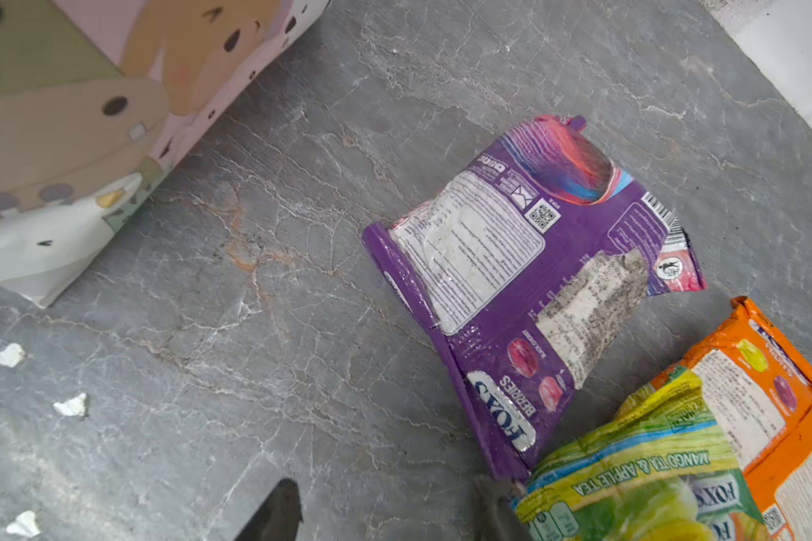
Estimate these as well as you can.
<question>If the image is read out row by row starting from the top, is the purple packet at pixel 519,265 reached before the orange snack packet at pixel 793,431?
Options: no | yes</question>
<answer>yes</answer>
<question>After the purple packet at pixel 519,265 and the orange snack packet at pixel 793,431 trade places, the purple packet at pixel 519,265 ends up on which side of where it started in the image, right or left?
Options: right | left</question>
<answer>right</answer>
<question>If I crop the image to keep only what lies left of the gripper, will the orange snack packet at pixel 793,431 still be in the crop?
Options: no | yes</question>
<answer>no</answer>
